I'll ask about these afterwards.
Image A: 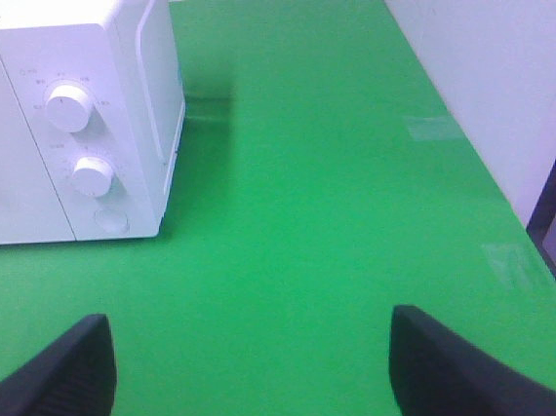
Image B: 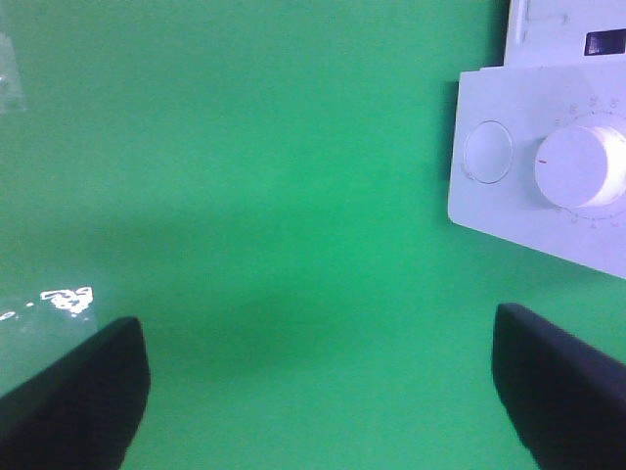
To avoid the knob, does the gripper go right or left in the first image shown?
right
